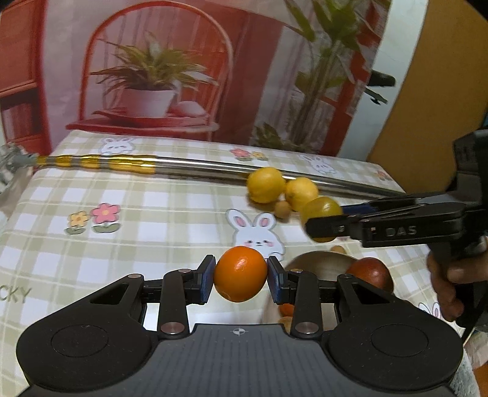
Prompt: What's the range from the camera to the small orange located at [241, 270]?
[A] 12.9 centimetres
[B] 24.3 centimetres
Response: A

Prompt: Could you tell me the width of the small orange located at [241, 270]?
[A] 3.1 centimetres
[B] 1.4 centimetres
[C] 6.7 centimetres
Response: A

